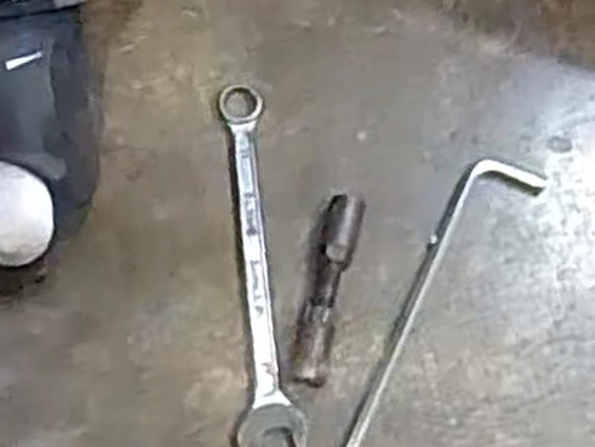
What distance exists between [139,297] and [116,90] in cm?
12.7

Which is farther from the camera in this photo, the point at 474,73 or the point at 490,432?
the point at 474,73

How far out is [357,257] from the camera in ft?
1.778

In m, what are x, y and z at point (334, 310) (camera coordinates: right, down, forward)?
(0.019, 0.045, 0.523)

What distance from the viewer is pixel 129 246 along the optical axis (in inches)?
21.28

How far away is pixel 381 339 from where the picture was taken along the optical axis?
0.527 metres

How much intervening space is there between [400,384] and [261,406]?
7.3 cm

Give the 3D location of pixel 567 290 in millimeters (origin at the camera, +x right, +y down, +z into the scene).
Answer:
(147, 36, 543)

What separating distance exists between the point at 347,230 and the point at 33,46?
0.192 m

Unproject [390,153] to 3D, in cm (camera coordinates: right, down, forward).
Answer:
(5.4, -4.1, 57.1)

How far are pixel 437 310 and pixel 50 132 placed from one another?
0.739ft

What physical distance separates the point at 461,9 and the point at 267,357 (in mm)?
249

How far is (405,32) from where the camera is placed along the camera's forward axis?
0.594m

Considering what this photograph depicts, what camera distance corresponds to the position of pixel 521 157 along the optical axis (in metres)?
0.572

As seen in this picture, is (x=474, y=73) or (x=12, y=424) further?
(x=474, y=73)

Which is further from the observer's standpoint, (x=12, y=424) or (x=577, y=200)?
(x=577, y=200)

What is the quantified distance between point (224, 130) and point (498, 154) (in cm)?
15.9

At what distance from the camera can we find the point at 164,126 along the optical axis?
1.860 feet

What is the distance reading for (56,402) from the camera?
511 millimetres

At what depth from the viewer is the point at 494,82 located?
588 millimetres

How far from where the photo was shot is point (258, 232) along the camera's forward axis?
1.774ft
